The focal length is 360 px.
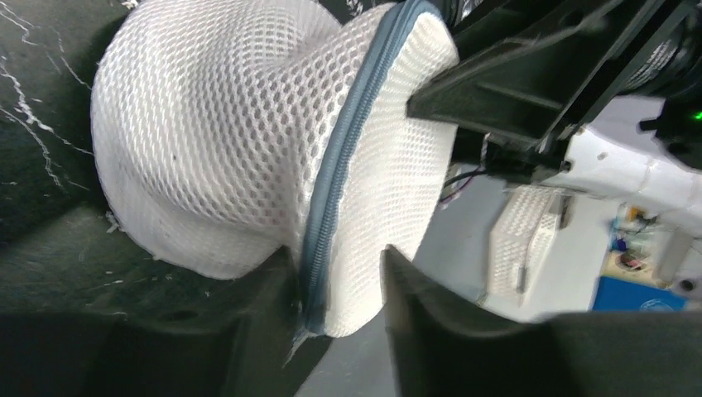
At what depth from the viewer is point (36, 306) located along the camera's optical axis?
7.19 inches

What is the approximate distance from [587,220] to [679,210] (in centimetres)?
250.0

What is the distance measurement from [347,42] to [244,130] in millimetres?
49

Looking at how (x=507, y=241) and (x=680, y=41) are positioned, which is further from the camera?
(x=507, y=241)

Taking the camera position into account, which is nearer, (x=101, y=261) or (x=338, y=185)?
(x=338, y=185)

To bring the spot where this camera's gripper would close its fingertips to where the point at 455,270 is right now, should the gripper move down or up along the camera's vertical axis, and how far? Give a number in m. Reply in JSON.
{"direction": "down", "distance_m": 0.108}

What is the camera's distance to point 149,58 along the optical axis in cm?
15.0

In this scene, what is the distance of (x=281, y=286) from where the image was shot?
0.11 meters

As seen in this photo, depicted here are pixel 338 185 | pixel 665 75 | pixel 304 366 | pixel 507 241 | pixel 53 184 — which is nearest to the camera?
pixel 338 185

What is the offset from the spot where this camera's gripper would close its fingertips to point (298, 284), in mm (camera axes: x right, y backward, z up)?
(-15, 18, -13)

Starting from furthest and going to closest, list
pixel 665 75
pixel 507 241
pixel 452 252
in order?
pixel 507 241 > pixel 452 252 > pixel 665 75

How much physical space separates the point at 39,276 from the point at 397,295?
7.39 inches

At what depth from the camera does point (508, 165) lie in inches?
16.37

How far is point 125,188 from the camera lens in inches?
6.35

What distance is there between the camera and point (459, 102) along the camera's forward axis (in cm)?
18.4

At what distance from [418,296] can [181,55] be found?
0.14m

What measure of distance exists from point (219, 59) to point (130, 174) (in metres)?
0.07

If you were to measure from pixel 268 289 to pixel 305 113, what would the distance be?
61mm

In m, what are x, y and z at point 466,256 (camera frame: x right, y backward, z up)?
(0.235, -0.689, -0.106)

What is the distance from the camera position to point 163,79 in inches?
5.79

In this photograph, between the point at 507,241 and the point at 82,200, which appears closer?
the point at 82,200

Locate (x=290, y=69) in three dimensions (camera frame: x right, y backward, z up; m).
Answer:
(-0.020, -0.129, 0.048)

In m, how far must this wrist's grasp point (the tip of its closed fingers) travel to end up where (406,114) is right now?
0.07

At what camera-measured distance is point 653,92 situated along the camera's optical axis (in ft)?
0.70

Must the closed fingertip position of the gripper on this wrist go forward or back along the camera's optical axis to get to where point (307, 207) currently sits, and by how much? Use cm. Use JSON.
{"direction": "back", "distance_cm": 2.8}

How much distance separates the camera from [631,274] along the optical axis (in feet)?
7.28

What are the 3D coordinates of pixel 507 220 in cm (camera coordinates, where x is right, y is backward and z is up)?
(34.8, -76.0, -3.9)
